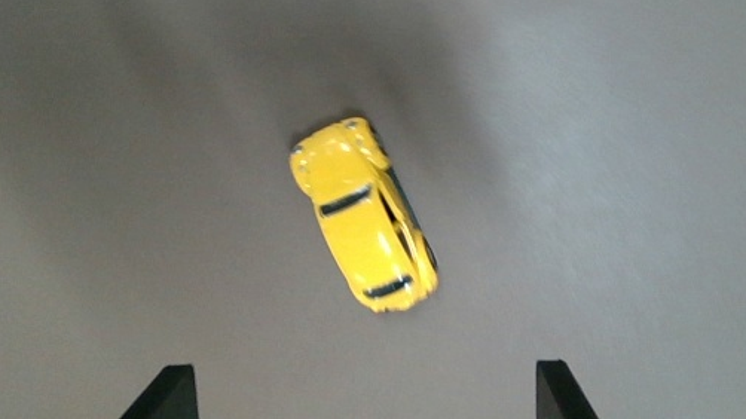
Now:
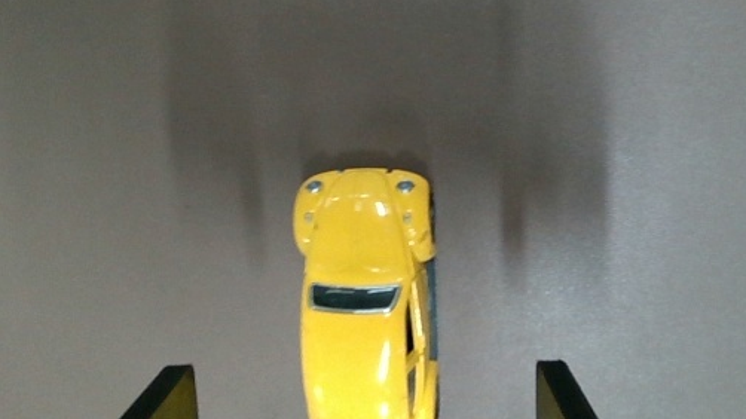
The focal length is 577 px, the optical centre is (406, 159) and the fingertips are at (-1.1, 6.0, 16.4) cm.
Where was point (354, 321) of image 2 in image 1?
[350, 212]
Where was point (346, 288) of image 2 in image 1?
[339, 199]
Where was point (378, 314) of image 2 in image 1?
[363, 202]
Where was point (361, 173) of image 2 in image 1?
[323, 131]
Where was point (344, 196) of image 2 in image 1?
[318, 148]
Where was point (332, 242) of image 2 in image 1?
[321, 176]
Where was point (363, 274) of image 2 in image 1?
[346, 186]
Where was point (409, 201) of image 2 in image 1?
[357, 132]
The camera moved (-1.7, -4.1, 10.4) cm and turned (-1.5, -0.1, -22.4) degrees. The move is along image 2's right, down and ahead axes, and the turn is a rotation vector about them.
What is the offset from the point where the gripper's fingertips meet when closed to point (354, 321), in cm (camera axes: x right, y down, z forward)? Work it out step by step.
In image 1: (350, 212)
Lens distortion: small
Without the rotation = (350, 212) rotated by (1.5, 0.1, 22.4) degrees = (338, 172)
Disparity in y = 172 - 321 = -149 px
Pixels from centre = 172 - 159 = 13 px
Depth = (focal length * move down - pixels from centre * move ahead) / disparity = (577 * (-4.1) - 13 * 10.4) / (-149) = (-2365.7 - 135.2) / (-149) = -2500.9 / (-149) = 16.8 cm
Right of the camera = (x - centre x) * depth / focal length = (354 - 406) * 16.8 / 577 = -1.5 cm
Down from the camera = (y - centre y) * depth / focal length = (321 - 159) * 16.8 / 577 = 4.7 cm
From the fingertips = (right, down, depth) - fingertips = (-1.5, 4.7, 16.8) - (-1.1, 6.0, 16.4) = (-0.4, -1.3, 0.4) cm
Between the fingers? maybe
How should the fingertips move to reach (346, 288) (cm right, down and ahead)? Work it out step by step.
In image 1: (339, 199)
Lens distortion: small
Without the rotation = (339, 199) rotated by (1.5, 0.1, 22.4) degrees = (333, 156)
Disparity in y = 156 - 288 = -132 px
Pixels from centre = 156 - 159 = -3 px
Depth = (focal length * move down - pixels from centre * move ahead) / disparity = (577 * (-4.1) - (-3) * 10.4) / (-132) = (-2365.7 - (-31.2)) / (-132) = -2334.5 / (-132) = 17.7 cm
Right of the camera = (x - centre x) * depth / focal length = (346 - 406) * 17.7 / 577 = -1.8 cm
Down from the camera = (y - centre y) * depth / focal length = (288 - 159) * 17.7 / 577 = 4.0 cm
From the fingertips = (right, down, depth) - fingertips = (-1.8, 4.0, 17.7) - (-1.1, 6.0, 16.4) = (-0.7, -2.0, 1.3) cm
Between the fingers? no
